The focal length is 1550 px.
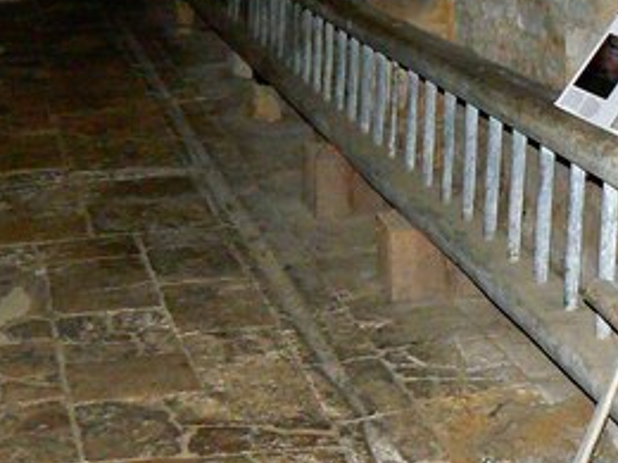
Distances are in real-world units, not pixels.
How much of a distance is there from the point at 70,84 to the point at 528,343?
20.6ft

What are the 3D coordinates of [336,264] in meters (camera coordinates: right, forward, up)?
(0.12, 6.81, -0.14)

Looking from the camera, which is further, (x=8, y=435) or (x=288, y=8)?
(x=288, y=8)

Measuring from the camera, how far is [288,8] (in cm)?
826

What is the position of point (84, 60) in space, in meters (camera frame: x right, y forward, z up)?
(-1.77, 12.38, 1.36)

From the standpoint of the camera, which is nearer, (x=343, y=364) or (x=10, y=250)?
(x=343, y=364)

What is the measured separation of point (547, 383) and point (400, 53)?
1425mm

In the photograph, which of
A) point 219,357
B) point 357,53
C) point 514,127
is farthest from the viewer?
point 357,53

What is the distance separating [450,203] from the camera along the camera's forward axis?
5.65m

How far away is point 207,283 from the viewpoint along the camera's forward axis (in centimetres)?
664

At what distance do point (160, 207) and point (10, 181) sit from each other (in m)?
1.04

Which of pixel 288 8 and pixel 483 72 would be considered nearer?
pixel 483 72

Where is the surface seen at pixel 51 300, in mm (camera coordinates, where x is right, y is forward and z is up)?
(-1053, 6496, -279)

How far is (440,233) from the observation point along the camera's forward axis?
5519 millimetres

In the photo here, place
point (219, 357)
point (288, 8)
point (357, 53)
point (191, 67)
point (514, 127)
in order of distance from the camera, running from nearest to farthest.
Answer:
point (514, 127), point (219, 357), point (357, 53), point (288, 8), point (191, 67)

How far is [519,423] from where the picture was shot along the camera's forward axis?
5.07 m

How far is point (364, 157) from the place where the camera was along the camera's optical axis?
6.51m

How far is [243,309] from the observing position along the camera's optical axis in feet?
20.6

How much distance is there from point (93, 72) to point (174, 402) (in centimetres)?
680

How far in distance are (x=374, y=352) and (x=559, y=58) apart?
1.69 metres

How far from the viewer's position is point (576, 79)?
15.3 ft

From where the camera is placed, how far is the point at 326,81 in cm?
736

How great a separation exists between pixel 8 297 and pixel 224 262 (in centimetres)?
96
